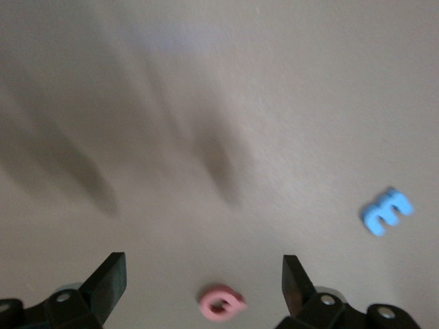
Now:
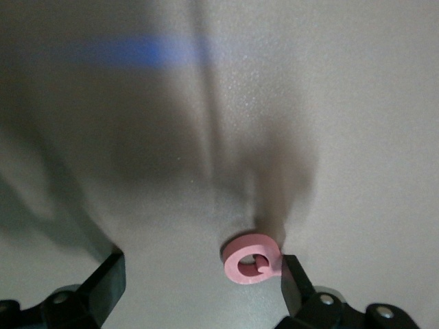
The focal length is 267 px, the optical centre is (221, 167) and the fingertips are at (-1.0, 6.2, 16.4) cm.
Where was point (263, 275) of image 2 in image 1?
[230, 315]
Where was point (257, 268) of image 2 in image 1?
[225, 309]
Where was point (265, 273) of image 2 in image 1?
[232, 313]
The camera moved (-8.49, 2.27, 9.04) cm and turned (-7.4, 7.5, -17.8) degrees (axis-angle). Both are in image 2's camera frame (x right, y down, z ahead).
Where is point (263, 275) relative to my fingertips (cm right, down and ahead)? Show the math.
Match in image 1: (230, 315)
Lens distortion: small
Corrected for the turn = (230, 315) rotated by (7.4, -7.5, 17.8) degrees = (157, 266)
Disparity in x = 157 - 263 = -106 px
Pixels from centre = 157 - 221 = -64 px
Depth = (focal length · move right - pixels from centre · move ahead) / disparity = (267 · (-8.49) - (-64) · 9.04) / (-106) = (-2266.83 - (-578.56)) / (-106) = -1688.27 / (-106) = 15.9 cm
Right of the camera = (x - centre x) · depth / focal length = (263 - 221) · 15.9 / 267 = 2.5 cm
Down from the camera = (y - centre y) · depth / focal length = (275 - 167) · 15.9 / 267 = 6.4 cm
From the fingertips = (right, down, depth) - fingertips = (2.5, 6.4, 15.9) - (-1.0, 6.2, 16.4) = (3.5, 0.2, -0.5) cm
Would closing now pinch that exact spot? maybe
